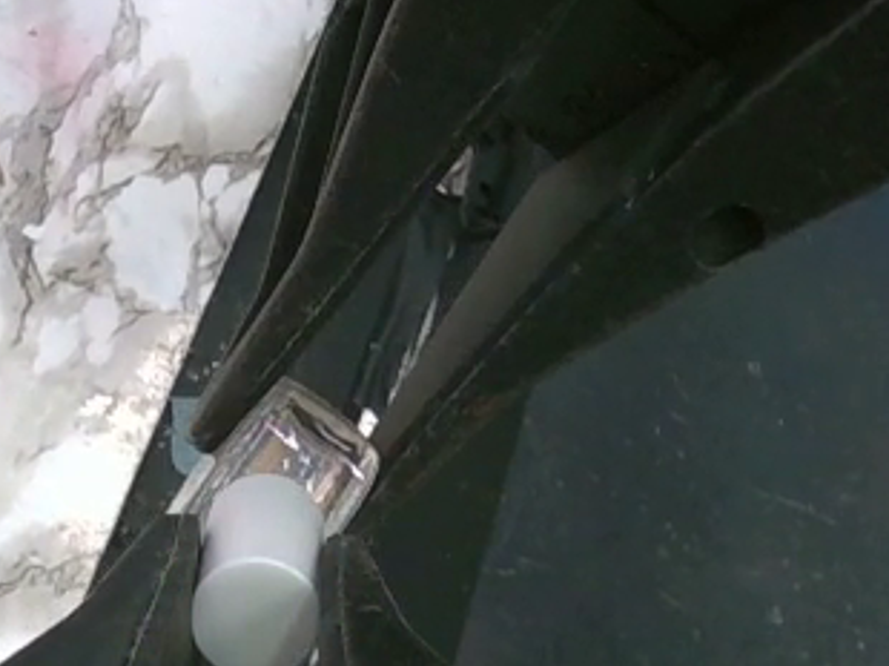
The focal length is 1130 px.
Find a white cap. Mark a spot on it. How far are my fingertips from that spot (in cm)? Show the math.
Where the fingertips would meet: at (251, 563), depth ≈ 14.9 cm
White cap: at (265, 523), depth ≈ 13.7 cm
Ahead = object depth − fingertip depth = 13.7 − 14.9 = -1.2 cm
Right of the fingertips ≈ 0.2 cm
Down from the fingertips ≈ -0.6 cm
Distance = √(ahead² + right² + down²) = √((-1.2)² + 0.2² + (-0.6)²) = 1.4 cm
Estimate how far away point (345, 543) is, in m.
0.133
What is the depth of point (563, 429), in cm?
51.7
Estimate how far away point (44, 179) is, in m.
0.429
